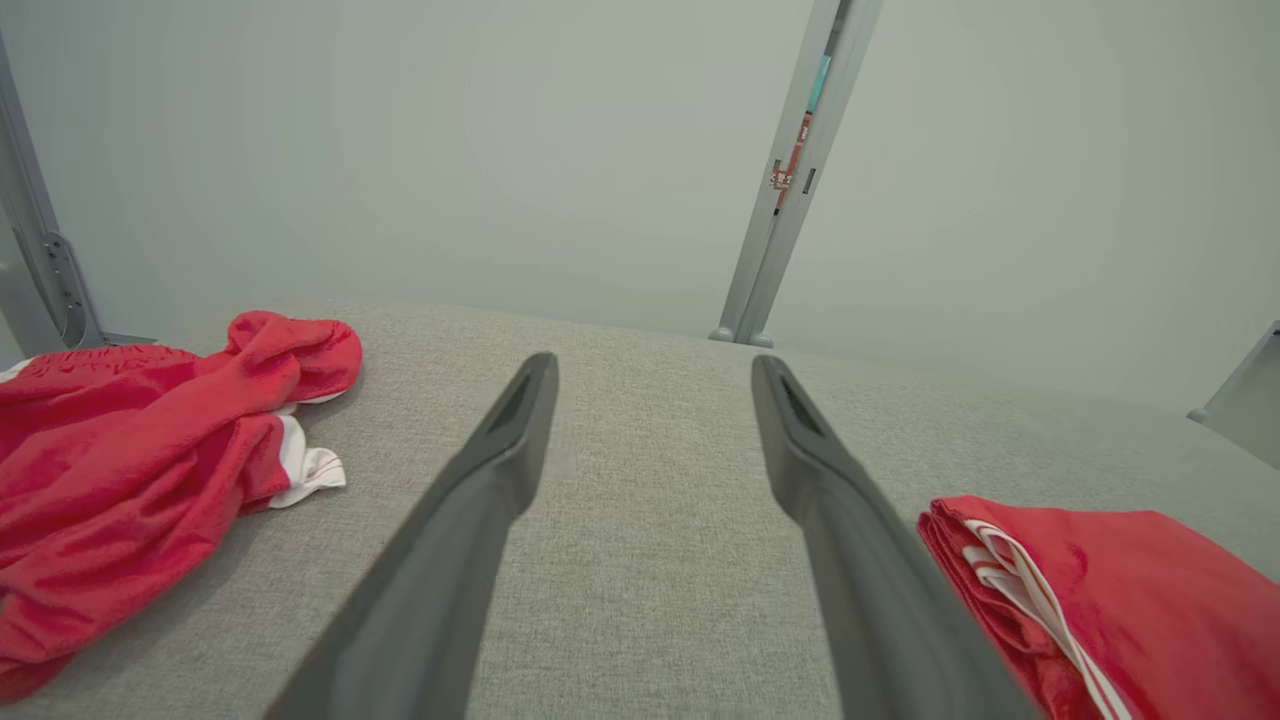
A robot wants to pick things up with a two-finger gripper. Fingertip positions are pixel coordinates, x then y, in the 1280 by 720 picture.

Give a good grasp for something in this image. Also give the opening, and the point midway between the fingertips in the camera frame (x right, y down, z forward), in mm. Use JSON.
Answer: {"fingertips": [[916, 524], [1057, 561]], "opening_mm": 69, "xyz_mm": [176, 101, 243]}

